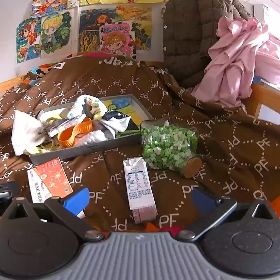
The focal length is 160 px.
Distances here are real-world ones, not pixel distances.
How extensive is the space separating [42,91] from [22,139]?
12.99 inches

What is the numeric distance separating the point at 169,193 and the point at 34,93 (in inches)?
24.70

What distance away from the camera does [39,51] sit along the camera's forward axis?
3.042 ft

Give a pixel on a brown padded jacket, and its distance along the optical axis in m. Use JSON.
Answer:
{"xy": [188, 41], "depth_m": 0.676}

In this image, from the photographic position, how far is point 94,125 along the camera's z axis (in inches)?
15.84

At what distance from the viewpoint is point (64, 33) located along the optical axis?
0.898m

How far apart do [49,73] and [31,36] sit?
702 mm

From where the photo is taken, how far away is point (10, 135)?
375 millimetres

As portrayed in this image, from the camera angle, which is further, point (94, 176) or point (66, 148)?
point (66, 148)

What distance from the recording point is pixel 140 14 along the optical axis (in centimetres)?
90.1

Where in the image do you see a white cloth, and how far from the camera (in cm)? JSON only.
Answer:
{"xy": [26, 133], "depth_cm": 34.5}

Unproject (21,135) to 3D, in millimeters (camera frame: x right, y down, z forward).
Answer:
(-300, -17, 327)

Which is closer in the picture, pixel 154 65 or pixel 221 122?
pixel 221 122

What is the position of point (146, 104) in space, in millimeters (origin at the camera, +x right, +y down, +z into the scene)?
(27, -139, 619)

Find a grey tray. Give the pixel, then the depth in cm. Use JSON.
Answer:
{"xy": [87, 148], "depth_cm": 37.4}

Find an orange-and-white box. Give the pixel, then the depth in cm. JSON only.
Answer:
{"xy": [49, 180], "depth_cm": 25.2}

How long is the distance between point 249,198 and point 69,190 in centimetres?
29.8

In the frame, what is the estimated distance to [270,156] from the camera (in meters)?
0.224

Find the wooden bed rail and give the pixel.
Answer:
(276,105)

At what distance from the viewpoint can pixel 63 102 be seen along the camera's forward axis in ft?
1.864

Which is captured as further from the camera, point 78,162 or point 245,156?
point 78,162

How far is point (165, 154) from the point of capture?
0.324 meters

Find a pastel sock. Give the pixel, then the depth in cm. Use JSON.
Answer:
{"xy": [99, 107], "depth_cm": 38.6}
